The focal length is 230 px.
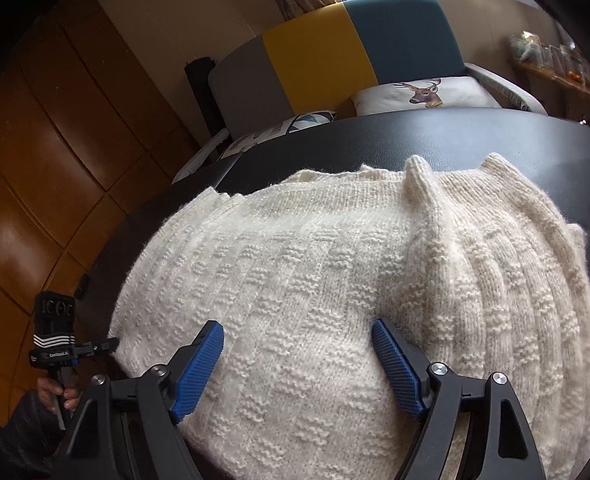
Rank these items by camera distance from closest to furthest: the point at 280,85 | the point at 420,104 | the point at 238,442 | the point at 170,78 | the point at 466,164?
1. the point at 238,442
2. the point at 466,164
3. the point at 420,104
4. the point at 280,85
5. the point at 170,78

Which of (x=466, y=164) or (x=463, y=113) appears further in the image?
(x=463, y=113)

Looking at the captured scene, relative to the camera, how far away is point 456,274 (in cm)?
8.6

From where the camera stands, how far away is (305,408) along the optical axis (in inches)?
3.23

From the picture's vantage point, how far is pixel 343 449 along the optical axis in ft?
0.209

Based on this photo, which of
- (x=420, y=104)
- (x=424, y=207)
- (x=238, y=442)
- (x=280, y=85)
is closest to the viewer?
(x=238, y=442)

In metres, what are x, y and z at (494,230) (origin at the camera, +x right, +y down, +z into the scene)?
(0.114, -0.009, 0.097)

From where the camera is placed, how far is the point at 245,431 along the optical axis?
83 millimetres

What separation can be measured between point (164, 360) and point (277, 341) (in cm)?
10.0

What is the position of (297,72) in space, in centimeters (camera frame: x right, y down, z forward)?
(0.9, -70.5, 79.1)

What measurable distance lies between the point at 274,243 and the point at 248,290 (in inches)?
1.50

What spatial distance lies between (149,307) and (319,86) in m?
0.962

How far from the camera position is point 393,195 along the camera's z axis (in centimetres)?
15.4

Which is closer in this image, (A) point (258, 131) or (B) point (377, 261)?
(B) point (377, 261)

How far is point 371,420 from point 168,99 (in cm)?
185.2

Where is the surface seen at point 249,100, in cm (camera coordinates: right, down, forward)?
(-21.5, -66.5, 95.2)

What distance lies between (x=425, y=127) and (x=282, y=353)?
1.155 feet

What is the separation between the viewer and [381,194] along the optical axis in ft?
0.532

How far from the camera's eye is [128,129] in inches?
40.37

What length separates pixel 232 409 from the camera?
0.302 feet

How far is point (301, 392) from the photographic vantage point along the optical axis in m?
0.087

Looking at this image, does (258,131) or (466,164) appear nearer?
(466,164)

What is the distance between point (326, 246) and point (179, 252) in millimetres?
145
